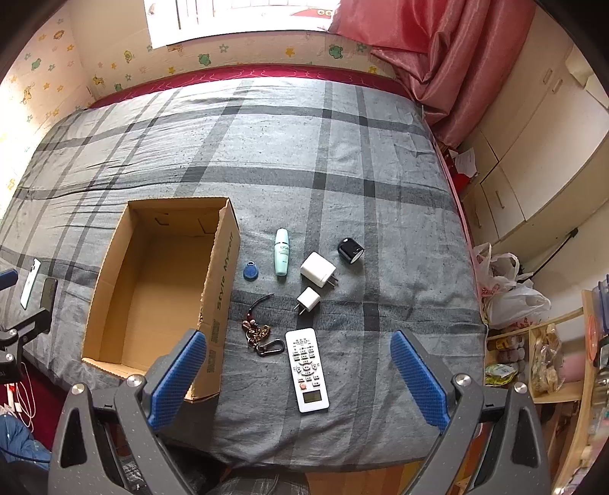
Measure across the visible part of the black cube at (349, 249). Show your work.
Real size ≈ 4.6 cm
Edge pixels: (340, 241), (359, 258)
Apparent size = √((359 - 340)² + (258 - 241)²) = 25 px
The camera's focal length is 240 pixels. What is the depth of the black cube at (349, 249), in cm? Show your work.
Depth = focal length × real size / apparent size = 240 × 4.6 / 25 = 44.2 cm
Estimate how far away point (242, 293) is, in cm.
39.4
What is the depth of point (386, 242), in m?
0.445
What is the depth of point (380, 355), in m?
0.352
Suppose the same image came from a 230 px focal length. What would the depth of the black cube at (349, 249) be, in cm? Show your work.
Depth = focal length × real size / apparent size = 230 × 4.6 / 25 = 42.3 cm
